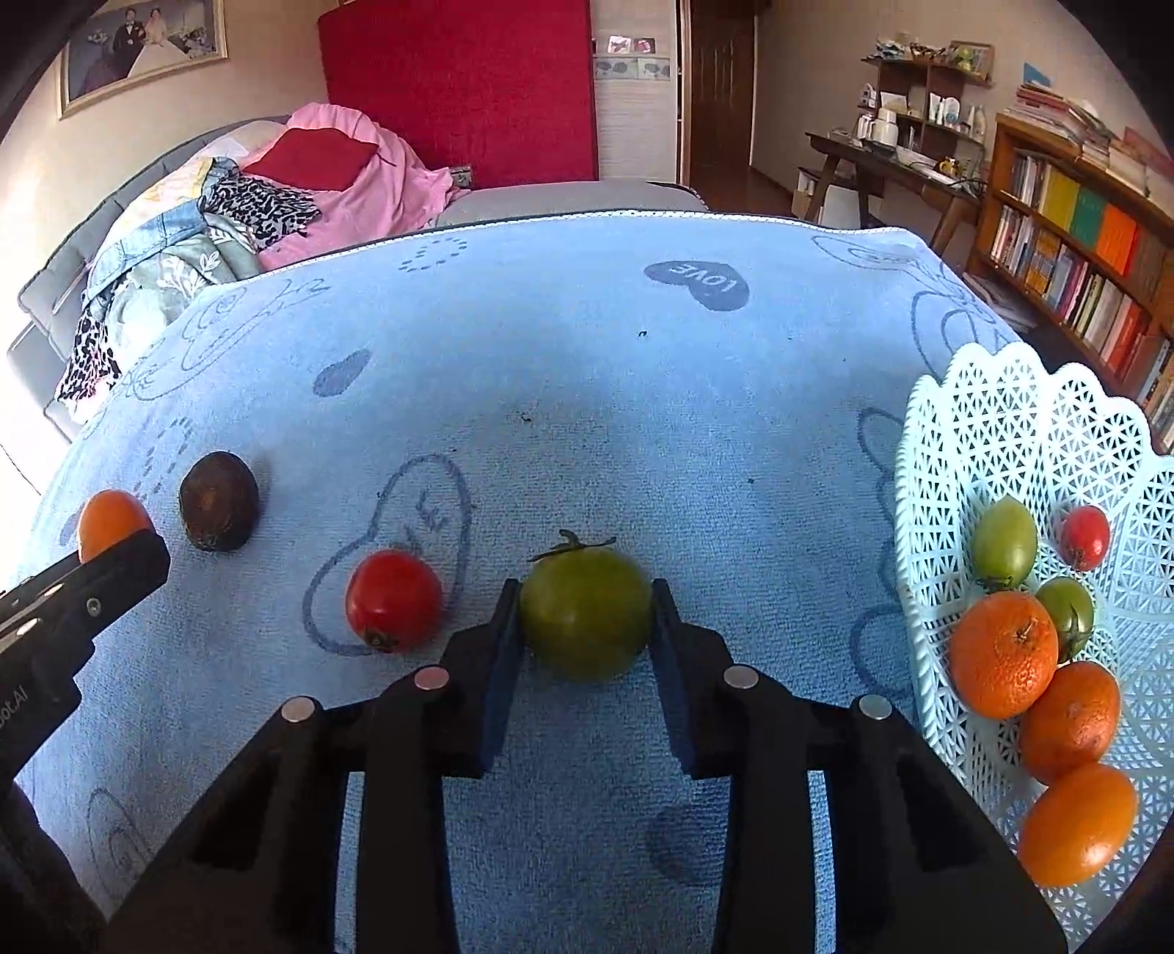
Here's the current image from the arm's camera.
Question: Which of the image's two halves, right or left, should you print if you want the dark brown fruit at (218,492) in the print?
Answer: left

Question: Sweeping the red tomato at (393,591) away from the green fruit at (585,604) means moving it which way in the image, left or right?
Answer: left

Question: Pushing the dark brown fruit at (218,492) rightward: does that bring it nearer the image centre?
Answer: yes

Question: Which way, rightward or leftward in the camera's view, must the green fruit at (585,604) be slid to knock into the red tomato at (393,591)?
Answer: leftward

